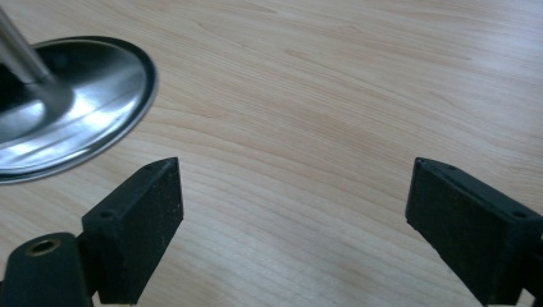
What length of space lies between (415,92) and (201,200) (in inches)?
6.62

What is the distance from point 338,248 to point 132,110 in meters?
0.158

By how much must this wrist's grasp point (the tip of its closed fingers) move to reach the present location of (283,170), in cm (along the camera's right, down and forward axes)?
(-0.1, 0.4, 5.3)

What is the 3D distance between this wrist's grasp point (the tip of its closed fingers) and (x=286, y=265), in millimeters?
53

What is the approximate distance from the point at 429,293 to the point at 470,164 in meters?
0.085

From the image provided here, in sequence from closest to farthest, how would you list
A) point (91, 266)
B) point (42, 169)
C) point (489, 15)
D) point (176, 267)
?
point (91, 266)
point (176, 267)
point (42, 169)
point (489, 15)

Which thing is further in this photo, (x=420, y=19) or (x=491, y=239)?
(x=420, y=19)

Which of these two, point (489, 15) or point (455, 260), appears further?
point (489, 15)

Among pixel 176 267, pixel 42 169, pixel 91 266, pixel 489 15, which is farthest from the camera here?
pixel 489 15

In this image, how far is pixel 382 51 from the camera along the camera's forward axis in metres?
0.232

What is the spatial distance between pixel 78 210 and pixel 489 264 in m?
0.178

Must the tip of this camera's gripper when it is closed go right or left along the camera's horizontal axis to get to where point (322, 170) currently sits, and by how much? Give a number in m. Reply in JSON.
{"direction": "right", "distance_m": 0.021}

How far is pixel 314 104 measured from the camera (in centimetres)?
19.7

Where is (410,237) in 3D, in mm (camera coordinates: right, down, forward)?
(72, 43, 142)

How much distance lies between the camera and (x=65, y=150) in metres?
0.169

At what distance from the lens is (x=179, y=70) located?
0.718 ft

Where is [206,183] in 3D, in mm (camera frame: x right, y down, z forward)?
(-37, 17, 160)

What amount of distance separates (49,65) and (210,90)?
0.118m

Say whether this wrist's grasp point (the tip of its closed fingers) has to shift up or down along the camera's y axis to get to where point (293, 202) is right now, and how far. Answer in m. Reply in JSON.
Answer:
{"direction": "down", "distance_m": 0.021}

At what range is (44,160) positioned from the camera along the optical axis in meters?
0.165

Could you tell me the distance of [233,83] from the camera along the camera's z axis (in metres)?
0.210

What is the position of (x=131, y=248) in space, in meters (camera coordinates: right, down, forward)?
(-0.033, 0.023, 0.066)

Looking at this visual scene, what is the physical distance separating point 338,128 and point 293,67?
0.069 metres

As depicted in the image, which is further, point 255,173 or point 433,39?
point 433,39

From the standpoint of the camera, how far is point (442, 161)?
0.554 ft

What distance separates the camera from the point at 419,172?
9.0 cm

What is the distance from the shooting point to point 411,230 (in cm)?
14.4
